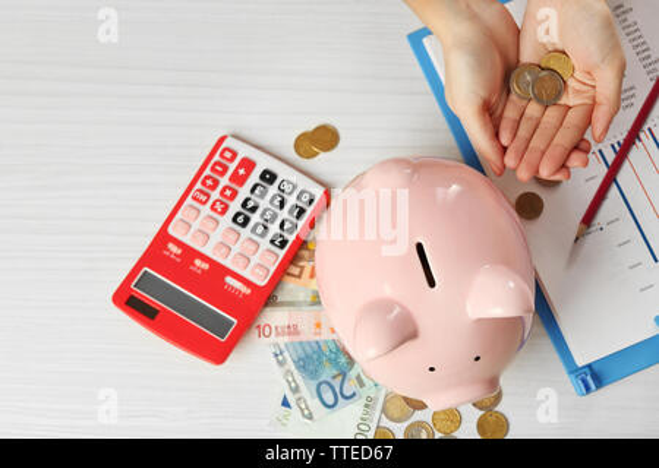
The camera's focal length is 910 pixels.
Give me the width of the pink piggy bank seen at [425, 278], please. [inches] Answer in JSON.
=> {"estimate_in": 5.3}
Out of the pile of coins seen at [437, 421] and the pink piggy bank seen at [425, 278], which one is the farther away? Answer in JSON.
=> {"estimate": "pile of coins"}
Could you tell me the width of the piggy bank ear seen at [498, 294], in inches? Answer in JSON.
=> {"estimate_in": 1.5}
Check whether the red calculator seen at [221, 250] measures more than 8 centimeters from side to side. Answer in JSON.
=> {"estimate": true}
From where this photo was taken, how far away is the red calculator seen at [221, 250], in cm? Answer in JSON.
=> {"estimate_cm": 70.8}
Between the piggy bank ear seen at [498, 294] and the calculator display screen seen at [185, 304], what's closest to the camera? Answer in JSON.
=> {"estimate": "piggy bank ear"}
